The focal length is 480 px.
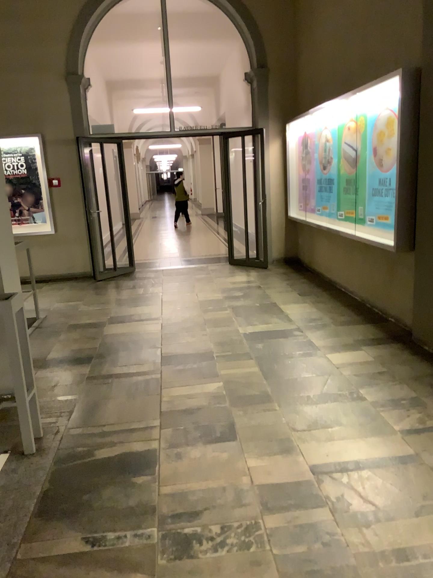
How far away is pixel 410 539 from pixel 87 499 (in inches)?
56.2

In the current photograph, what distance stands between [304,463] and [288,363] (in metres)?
1.31

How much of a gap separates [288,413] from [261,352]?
3.47ft

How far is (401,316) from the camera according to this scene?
4207 mm

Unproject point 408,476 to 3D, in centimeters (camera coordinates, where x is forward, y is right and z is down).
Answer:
(227, 92, 92)

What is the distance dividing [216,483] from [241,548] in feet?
1.46

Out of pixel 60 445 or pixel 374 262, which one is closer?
pixel 60 445

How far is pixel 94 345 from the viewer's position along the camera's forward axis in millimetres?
4344

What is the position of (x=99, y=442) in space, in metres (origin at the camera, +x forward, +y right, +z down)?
(2.74, -0.67, 0.92)

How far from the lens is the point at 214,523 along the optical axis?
2045 mm

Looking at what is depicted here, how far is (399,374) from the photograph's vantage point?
3393 millimetres

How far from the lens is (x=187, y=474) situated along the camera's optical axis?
241cm

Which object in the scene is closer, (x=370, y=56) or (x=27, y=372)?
(x=27, y=372)

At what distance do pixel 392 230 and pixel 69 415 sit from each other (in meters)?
2.97

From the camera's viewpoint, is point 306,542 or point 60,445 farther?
point 60,445

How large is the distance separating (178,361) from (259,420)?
1.16m

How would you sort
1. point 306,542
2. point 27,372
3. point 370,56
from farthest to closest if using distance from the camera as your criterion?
point 370,56, point 27,372, point 306,542

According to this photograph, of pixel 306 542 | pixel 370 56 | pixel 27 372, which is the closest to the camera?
pixel 306 542

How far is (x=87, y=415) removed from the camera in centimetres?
306

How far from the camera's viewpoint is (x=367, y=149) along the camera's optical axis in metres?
4.81

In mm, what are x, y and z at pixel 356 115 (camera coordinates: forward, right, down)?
(4898, 1446, -1719)

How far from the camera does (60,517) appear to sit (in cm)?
215

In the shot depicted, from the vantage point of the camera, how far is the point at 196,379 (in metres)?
3.53
